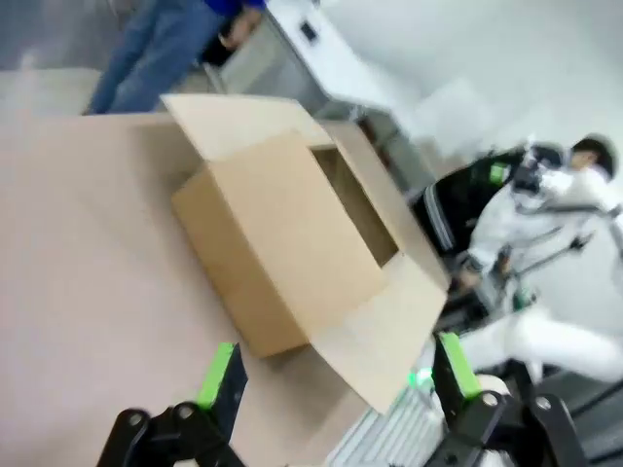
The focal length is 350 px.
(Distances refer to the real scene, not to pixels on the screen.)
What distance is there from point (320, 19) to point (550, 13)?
7.387 ft

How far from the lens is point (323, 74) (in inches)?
43.47

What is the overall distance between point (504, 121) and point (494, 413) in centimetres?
320.5

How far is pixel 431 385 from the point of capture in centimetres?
89.0

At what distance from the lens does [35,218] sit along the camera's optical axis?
1.037ft

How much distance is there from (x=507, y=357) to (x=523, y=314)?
0.390ft

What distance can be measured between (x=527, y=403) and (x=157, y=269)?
1.370 ft

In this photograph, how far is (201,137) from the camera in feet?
1.424

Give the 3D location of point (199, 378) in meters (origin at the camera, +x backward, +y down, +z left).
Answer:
(-0.387, 0.168, 0.135)

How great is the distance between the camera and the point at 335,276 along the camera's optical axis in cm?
41.8

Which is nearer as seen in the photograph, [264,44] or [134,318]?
[134,318]

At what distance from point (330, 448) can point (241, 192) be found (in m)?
0.391

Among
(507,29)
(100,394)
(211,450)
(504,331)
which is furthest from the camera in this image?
(507,29)

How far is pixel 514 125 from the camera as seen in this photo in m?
2.595

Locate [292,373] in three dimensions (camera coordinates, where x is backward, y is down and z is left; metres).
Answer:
(-0.489, 0.195, 0.027)

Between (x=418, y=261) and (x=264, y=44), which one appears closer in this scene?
(x=418, y=261)

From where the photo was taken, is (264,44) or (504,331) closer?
(504,331)

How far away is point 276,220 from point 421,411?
75.6 cm

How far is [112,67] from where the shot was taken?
1164 millimetres

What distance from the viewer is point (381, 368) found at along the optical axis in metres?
0.437

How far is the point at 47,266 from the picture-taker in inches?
12.20

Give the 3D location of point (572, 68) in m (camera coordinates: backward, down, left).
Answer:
(-2.130, -1.431, -2.198)

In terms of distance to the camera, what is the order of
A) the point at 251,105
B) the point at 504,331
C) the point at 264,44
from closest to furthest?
the point at 251,105, the point at 504,331, the point at 264,44
